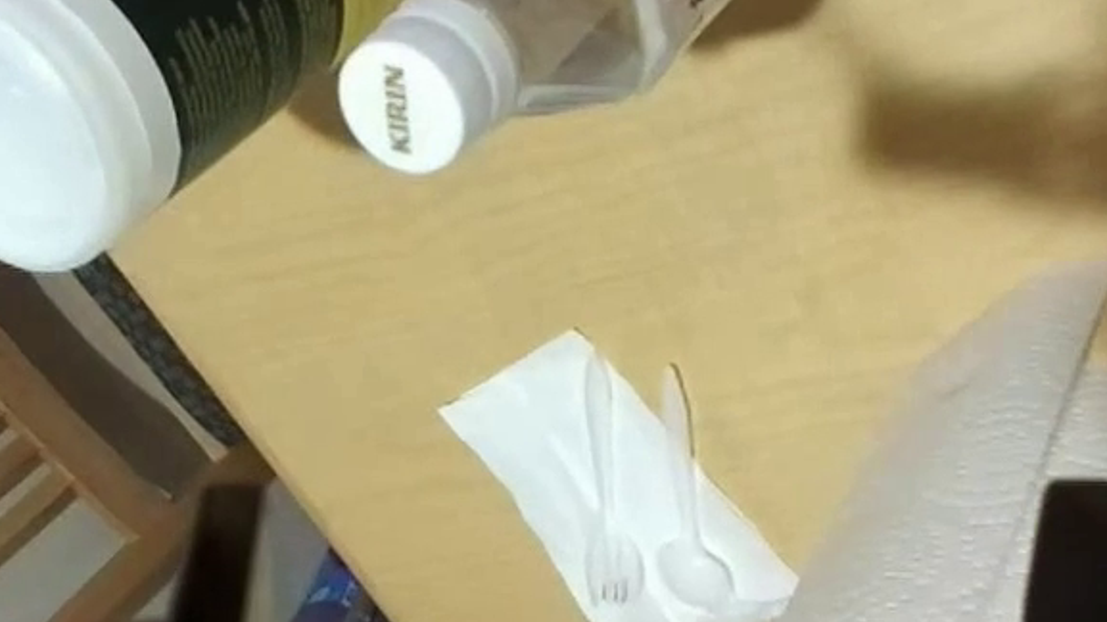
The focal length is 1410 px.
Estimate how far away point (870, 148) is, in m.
0.47
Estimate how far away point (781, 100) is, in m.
0.48
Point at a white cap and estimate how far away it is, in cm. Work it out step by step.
Pixel: (428, 75)
Opposite edges: (357, 137), (498, 25)
Apparent size = √((498 − 357)² + (137 − 25)²) = 180 px
Real size ≈ 3.6 cm
Distance from the camera = focal length × real size / apparent size = 1410 × 3.6 / 180 = 28.2 cm
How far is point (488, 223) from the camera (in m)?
0.58
